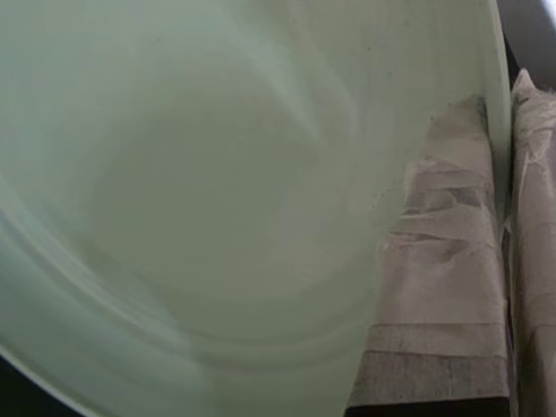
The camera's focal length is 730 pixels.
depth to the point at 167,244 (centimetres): 22.1
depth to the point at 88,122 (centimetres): 22.0
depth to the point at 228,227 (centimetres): 21.2
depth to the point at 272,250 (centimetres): 20.5
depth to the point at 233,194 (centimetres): 20.8
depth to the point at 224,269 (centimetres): 21.4
